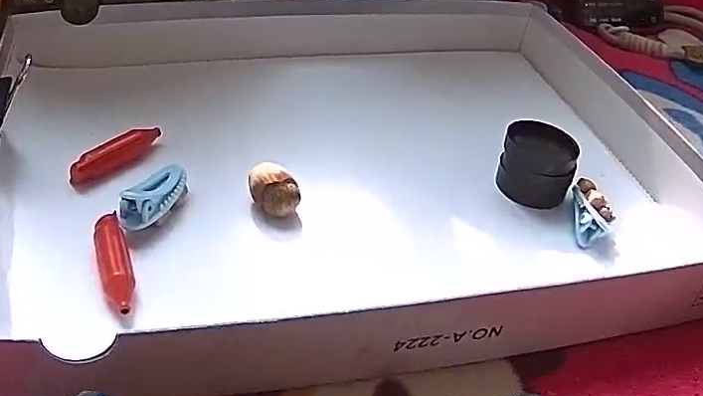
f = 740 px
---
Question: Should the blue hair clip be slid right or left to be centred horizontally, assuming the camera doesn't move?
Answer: Right.

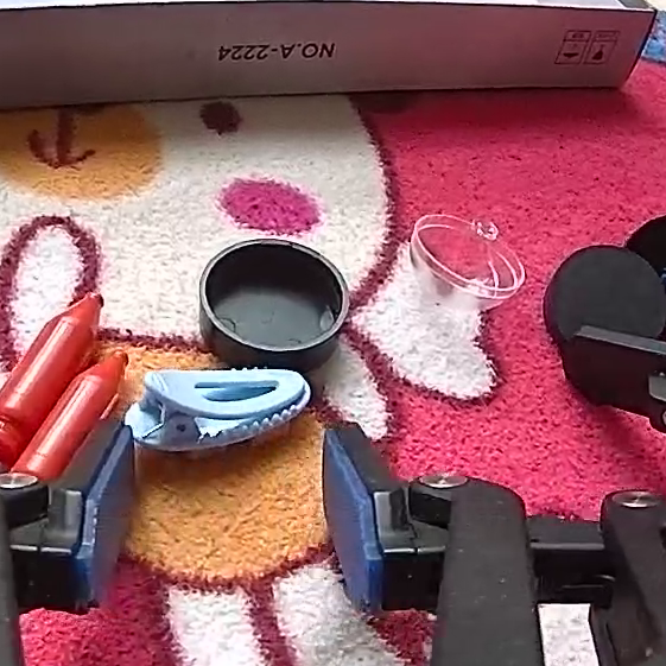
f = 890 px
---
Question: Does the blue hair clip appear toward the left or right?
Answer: Left.

